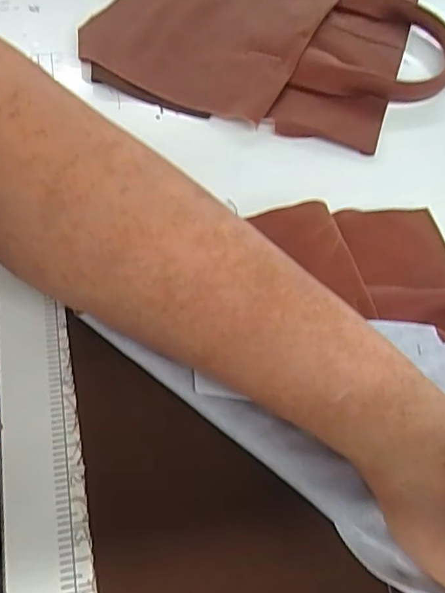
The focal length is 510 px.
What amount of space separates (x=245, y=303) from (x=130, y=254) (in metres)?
0.05

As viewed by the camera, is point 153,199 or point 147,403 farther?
point 147,403

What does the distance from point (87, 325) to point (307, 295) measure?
0.385ft

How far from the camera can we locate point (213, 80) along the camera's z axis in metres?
0.37

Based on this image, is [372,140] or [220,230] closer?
[220,230]

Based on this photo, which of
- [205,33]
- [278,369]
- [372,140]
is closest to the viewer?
[278,369]

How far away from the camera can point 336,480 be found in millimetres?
219

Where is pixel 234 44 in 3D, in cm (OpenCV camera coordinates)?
(0.8, -17.8, 38.4)

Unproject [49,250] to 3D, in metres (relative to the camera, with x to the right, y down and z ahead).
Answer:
(-0.069, -0.018, 0.205)

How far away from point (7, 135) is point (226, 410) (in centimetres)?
14.5

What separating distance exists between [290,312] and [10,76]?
14.1 cm

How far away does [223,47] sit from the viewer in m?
0.38

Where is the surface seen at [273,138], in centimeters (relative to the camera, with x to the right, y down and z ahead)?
(3.4, -10.4, 35.5)

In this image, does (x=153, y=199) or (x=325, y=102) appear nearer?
(x=153, y=199)

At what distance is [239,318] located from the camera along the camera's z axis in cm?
19.8

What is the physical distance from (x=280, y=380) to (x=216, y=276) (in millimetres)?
47

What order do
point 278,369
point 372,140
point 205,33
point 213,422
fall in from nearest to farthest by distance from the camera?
point 278,369 → point 213,422 → point 372,140 → point 205,33

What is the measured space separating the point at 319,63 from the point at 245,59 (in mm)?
52

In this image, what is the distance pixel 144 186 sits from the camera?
7.96 inches

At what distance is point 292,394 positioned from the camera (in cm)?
19.7

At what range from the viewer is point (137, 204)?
0.20 metres

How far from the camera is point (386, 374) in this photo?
0.19 metres

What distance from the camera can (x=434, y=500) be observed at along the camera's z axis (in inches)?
7.24
